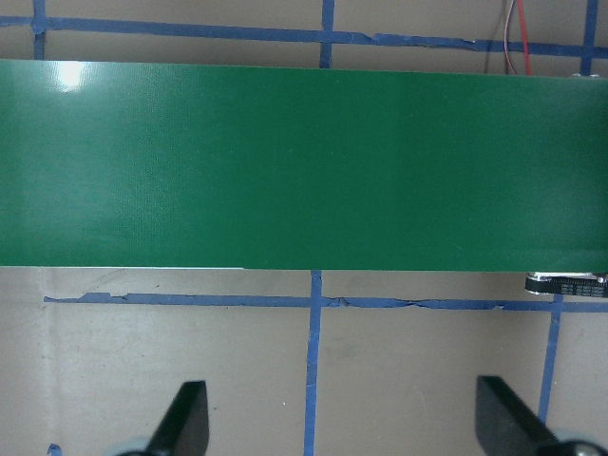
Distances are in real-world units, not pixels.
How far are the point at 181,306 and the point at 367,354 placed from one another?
7.29 inches

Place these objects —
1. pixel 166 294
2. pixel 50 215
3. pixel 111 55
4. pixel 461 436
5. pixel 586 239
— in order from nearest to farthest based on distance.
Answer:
pixel 50 215 < pixel 586 239 < pixel 111 55 < pixel 166 294 < pixel 461 436

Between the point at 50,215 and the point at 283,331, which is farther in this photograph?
the point at 283,331

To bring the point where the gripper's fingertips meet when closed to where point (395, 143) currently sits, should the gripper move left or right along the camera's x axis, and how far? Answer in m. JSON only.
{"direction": "right", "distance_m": 0.056}

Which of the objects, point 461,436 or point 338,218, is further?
point 461,436

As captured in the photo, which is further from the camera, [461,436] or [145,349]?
[461,436]

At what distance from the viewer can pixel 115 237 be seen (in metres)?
0.33

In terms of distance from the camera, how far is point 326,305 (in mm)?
424

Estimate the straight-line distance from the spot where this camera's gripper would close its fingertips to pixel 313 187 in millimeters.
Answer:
197

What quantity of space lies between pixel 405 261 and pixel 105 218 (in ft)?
0.76

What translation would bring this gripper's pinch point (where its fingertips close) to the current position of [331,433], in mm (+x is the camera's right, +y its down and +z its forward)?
(14, 150, 286)

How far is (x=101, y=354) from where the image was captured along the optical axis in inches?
16.56

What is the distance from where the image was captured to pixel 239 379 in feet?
1.42

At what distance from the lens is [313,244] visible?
0.34m

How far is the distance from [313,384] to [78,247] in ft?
0.82

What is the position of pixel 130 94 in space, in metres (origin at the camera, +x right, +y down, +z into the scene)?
(-0.127, -0.097, 0.319)

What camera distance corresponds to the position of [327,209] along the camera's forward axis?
1.110 feet

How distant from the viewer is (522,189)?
34.3 centimetres

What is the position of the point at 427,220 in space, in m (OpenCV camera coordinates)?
(0.095, -0.006, 0.343)

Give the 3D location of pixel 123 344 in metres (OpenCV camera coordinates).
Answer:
(-0.174, 0.111, 0.420)

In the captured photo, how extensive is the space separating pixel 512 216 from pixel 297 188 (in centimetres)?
16.9

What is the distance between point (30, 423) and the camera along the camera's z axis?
428 mm

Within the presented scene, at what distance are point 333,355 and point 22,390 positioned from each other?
0.30m

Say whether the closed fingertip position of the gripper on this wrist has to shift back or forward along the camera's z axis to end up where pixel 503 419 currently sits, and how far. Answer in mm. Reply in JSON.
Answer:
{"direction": "back", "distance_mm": 36}

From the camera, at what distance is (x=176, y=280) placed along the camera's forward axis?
413 millimetres

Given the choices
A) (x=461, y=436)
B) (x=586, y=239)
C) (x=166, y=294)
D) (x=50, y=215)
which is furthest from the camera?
(x=461, y=436)

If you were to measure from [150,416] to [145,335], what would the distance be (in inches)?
3.31
